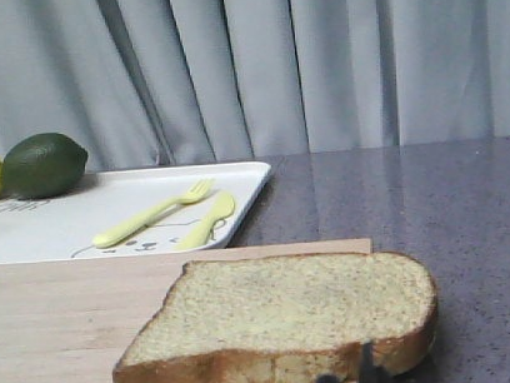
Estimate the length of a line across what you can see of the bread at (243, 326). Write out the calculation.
True size ~ 14.0 cm
Edges: (138, 334), (437, 312)
Size in the image = sqrt((437 - 138)**2 + (334 - 312)**2) = 300 px
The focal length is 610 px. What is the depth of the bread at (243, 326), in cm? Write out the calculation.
Distance = focal length * true size / size in the image = 610 * 14.0 / 300 = 28.5 cm
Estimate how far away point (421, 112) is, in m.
0.747
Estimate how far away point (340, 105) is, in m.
0.754
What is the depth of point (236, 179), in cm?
65.5
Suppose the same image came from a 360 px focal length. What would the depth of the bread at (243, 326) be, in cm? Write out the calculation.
Distance = focal length * true size / size in the image = 360 * 14.0 / 300 = 16.8 cm
